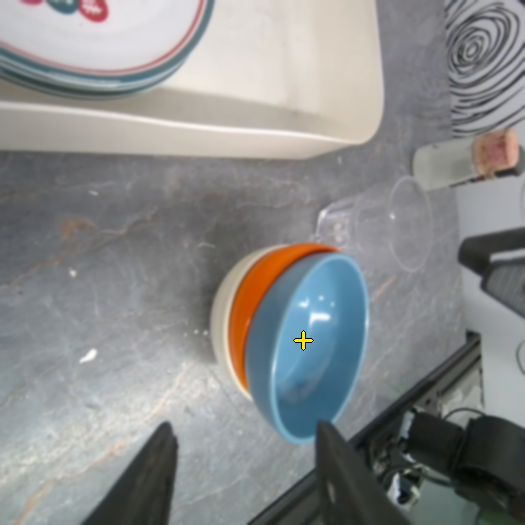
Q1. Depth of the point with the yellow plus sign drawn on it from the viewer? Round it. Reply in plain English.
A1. The estimated depth of the point with the yellow plus sign drawn on it from the camera is 24 cm.

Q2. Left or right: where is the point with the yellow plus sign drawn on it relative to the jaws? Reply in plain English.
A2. For alignment with the point with the yellow plus sign drawn on it, the direction of travel is right.

